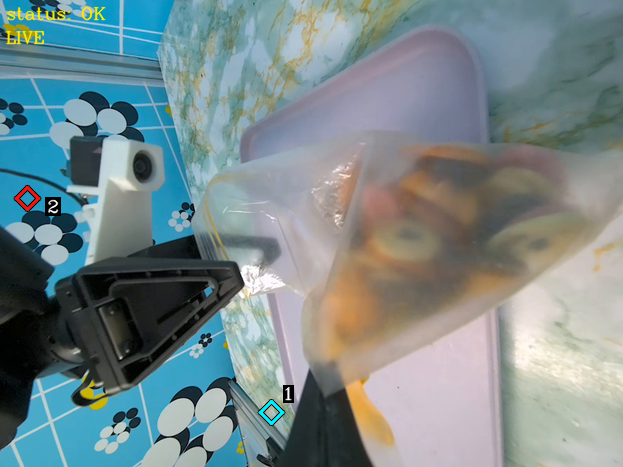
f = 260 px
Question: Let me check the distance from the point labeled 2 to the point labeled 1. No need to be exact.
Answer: about 0.57 metres

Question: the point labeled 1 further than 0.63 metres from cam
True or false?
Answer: false

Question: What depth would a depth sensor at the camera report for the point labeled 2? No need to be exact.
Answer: about 0.47 metres

